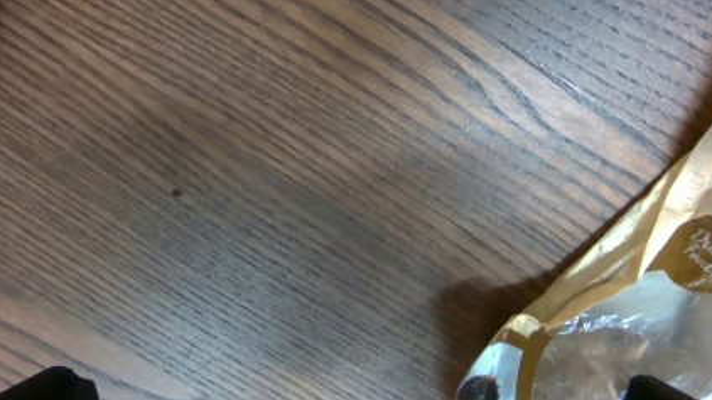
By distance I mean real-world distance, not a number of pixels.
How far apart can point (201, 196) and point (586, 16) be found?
139mm

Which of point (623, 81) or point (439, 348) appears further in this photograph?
point (439, 348)

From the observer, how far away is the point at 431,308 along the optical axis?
0.636 ft

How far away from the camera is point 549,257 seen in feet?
0.616

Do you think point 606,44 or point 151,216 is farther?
point 151,216

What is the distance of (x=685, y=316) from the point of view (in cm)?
18.3

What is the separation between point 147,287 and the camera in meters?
0.199

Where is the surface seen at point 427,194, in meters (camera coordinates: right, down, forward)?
(0.024, -0.002, 0.185)

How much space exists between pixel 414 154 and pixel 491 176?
0.027 metres

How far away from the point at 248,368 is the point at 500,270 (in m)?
0.099

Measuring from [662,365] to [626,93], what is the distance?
89 mm

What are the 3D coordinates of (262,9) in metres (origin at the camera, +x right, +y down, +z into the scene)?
(-0.030, -0.061, 0.176)

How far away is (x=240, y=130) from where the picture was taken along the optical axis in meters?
0.184

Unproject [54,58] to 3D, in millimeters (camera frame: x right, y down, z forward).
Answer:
(-101, -48, 183)

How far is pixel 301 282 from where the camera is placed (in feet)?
0.639

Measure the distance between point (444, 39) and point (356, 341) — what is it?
4.28 inches

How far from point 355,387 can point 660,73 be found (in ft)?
0.489

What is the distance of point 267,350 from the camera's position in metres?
0.201

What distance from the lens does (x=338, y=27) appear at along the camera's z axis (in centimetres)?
17.6

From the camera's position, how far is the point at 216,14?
0.177 metres
